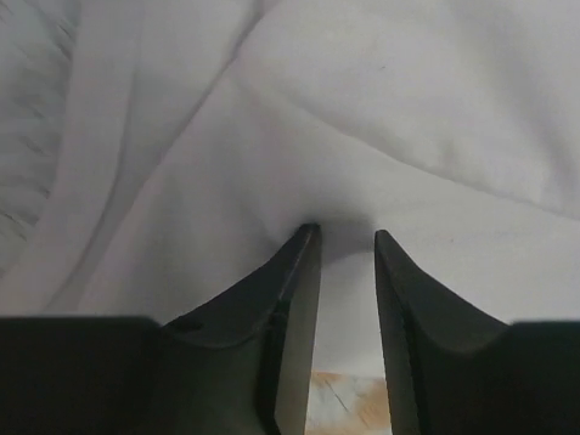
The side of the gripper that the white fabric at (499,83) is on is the right.
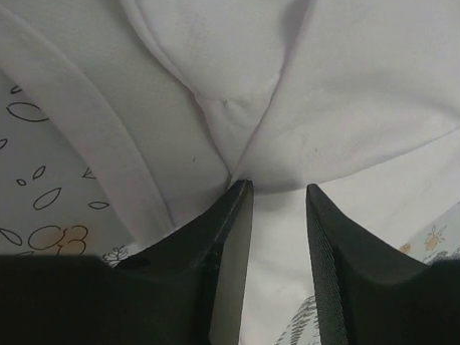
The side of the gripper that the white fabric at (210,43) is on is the left.
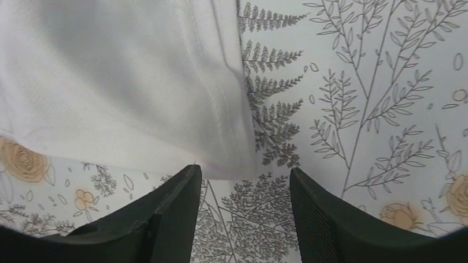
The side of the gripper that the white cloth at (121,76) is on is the left.
